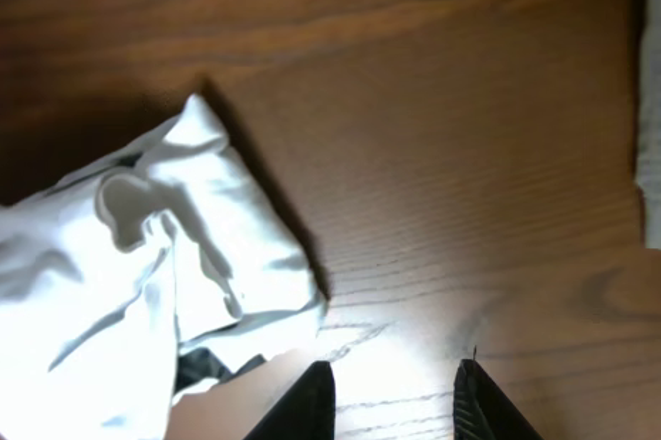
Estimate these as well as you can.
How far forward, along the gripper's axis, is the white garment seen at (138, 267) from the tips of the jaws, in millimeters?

about 145 mm

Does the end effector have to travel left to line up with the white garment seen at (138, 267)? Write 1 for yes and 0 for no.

1

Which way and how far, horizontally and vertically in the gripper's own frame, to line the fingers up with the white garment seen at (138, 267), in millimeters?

left by 140 mm, then down by 51 mm

